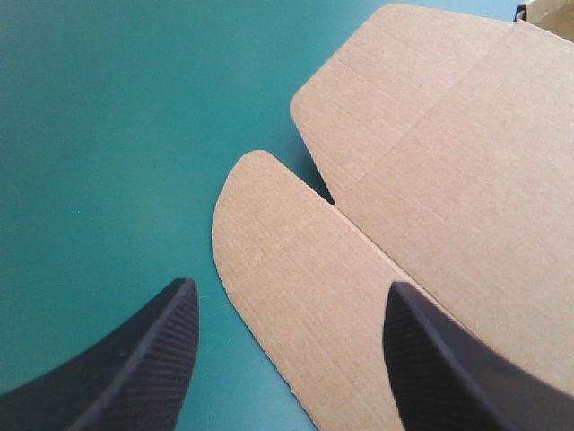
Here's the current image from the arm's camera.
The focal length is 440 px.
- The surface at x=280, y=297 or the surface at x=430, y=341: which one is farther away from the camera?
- the surface at x=280, y=297
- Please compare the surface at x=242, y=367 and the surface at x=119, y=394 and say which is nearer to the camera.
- the surface at x=119, y=394
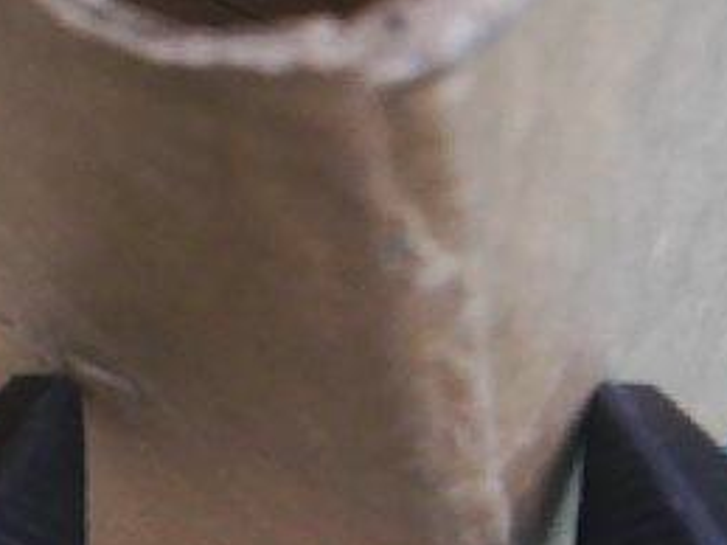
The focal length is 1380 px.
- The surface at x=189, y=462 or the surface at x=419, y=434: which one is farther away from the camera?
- the surface at x=189, y=462
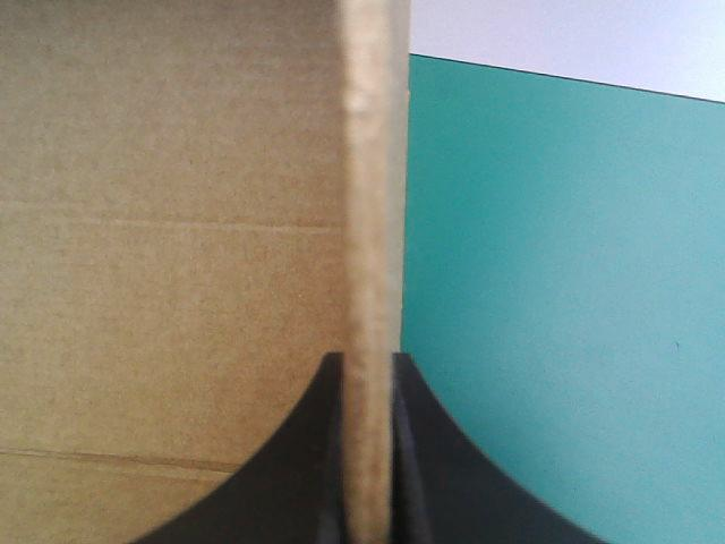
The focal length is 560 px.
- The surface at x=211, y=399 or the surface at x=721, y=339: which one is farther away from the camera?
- the surface at x=721, y=339
